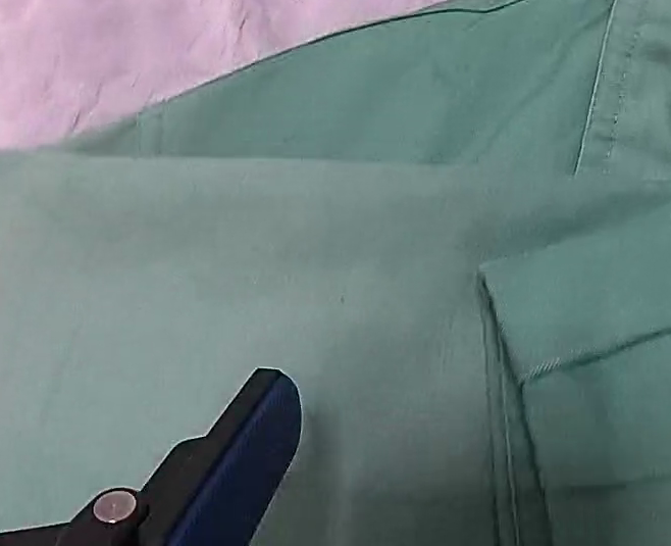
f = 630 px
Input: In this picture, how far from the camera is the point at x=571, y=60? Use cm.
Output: 15.0
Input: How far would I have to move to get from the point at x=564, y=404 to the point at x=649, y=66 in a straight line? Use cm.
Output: 8.9
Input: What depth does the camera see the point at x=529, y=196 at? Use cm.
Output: 14.5
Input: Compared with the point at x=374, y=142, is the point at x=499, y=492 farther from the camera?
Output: Nope
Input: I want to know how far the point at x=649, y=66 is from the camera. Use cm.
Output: 14.2
